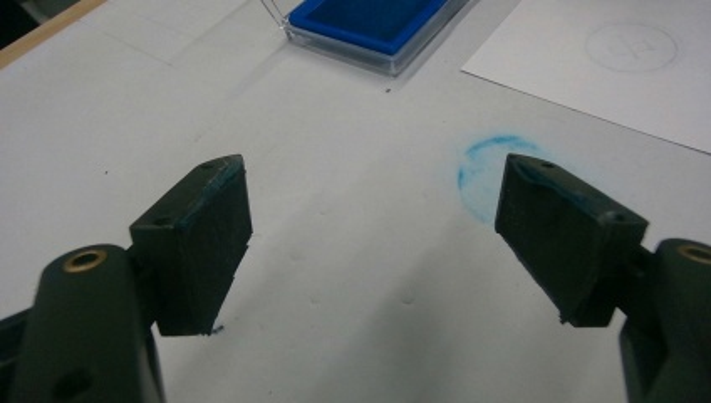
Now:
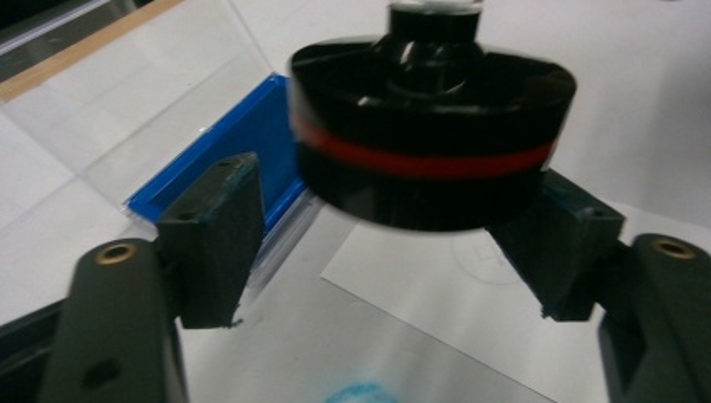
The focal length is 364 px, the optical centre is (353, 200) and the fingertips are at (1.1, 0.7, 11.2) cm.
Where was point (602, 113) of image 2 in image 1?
out of view
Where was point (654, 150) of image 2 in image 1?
out of view
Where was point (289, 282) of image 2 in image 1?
[431, 76]
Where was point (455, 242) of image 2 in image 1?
[589, 44]
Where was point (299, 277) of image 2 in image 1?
[440, 73]
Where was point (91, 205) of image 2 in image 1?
[257, 23]
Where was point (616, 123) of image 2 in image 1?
out of view
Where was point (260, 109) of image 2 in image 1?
out of view
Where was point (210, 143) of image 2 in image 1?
out of view
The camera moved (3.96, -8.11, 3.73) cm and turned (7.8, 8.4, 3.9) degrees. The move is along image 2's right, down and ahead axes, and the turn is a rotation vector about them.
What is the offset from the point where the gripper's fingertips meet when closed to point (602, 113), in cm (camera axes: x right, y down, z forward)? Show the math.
Same point in image 1: out of view, so can't triangulate
Depth ≈ 22.3 cm
Right of the camera ≈ 15.4 cm
Down from the camera ≈ -5.4 cm
Offset = (right, down, depth) - fingertips = (15.4, -5.4, 22.3) - (1.1, 0.7, 11.2) = (14.3, -6.1, 11.1) cm
Is that point where the fingertips would close? no
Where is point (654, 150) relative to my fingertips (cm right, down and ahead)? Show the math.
Same point in image 1: out of view, so can't triangulate
Depth ≈ 19.9 cm
Right of the camera ≈ 16.7 cm
Down from the camera ≈ -2.8 cm
Offset = (right, down, depth) - fingertips = (16.7, -2.8, 19.9) - (1.1, 0.7, 11.2) = (15.6, -3.5, 8.7) cm
Is that point where the fingertips would close? no
